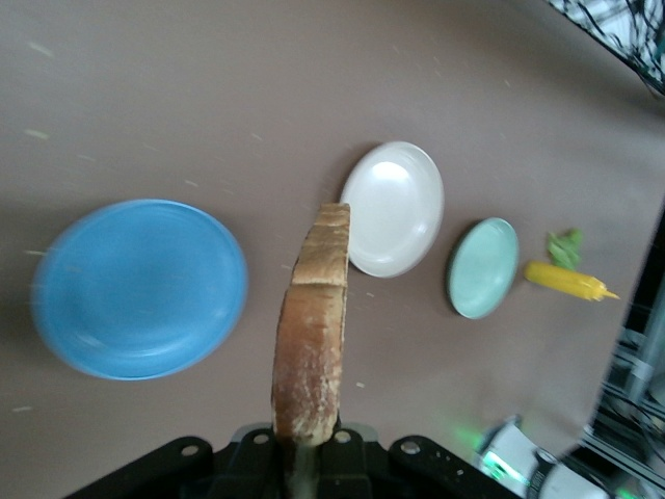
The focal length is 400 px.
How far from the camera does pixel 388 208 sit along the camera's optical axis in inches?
24.23

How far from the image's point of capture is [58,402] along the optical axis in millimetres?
418

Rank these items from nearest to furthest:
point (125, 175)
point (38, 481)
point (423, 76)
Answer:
point (125, 175), point (38, 481), point (423, 76)

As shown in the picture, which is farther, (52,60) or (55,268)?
(55,268)

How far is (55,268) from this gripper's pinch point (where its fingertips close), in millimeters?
330

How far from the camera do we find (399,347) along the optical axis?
731 mm

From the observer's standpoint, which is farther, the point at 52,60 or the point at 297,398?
the point at 52,60

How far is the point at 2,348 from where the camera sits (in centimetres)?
37.7

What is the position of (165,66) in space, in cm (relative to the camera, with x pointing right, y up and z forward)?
(-16.7, 18.5, 39.2)

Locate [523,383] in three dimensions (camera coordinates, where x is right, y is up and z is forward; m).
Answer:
(0.514, -0.354, 1.099)

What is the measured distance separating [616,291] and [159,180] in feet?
4.821

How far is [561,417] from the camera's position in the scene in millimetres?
1362

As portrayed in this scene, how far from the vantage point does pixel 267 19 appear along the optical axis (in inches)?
17.19

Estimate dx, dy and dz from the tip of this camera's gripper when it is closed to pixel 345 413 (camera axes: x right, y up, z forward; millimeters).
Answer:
(27, -212, 527)

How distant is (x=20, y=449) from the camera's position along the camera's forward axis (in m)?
0.409

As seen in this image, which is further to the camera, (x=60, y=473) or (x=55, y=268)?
(x=60, y=473)

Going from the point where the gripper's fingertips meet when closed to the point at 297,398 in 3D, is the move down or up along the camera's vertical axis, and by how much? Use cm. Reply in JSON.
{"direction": "up", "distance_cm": 2.7}

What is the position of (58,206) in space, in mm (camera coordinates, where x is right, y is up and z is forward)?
(-259, 45, 372)

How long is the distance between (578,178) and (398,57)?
2.121ft

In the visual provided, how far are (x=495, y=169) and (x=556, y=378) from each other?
0.825m

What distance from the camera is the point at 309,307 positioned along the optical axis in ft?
0.328

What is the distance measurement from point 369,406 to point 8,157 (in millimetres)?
626

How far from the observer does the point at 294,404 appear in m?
0.100

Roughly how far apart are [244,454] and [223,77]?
412 mm

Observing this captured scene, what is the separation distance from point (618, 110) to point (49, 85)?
1164 millimetres

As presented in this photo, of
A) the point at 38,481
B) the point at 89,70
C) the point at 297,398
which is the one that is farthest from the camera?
the point at 38,481

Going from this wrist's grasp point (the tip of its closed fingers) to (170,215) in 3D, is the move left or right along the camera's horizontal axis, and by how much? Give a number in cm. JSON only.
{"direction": "left", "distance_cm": 16.4}
